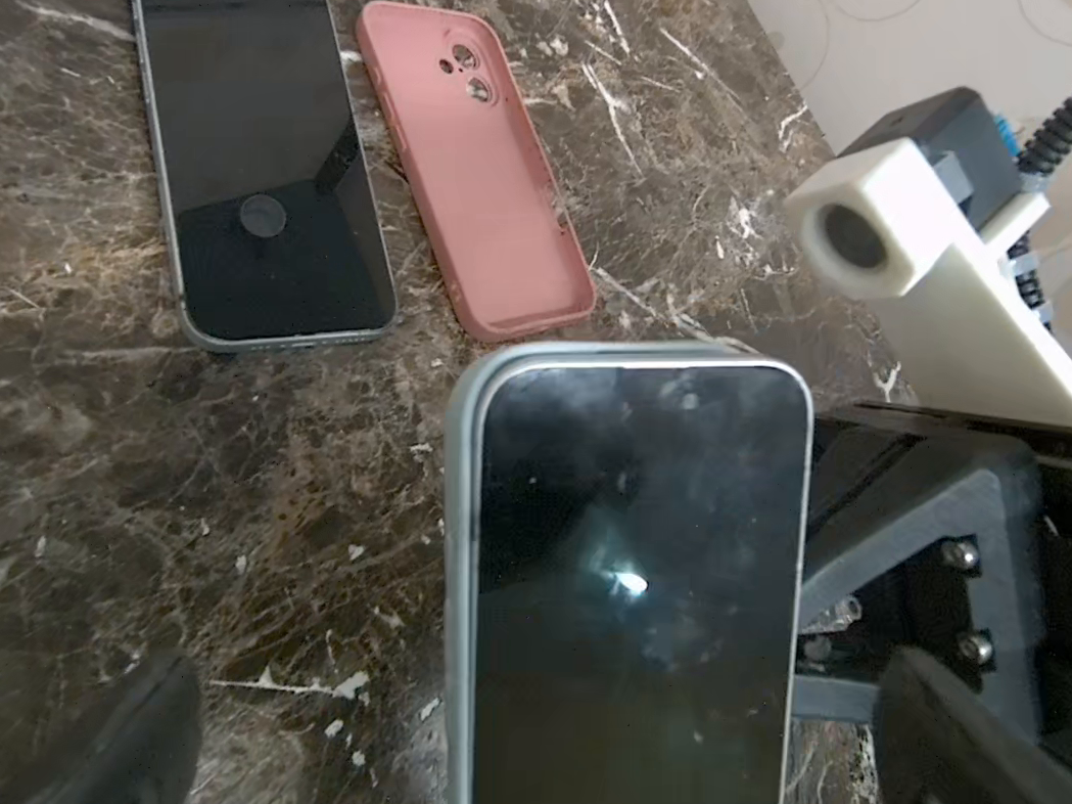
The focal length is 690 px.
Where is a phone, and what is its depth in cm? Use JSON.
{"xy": [259, 152], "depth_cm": 23.5}
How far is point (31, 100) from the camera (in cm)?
20.4
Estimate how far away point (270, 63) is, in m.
0.25
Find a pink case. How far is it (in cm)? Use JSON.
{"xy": [435, 62], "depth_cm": 31.7}
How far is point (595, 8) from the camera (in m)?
0.44
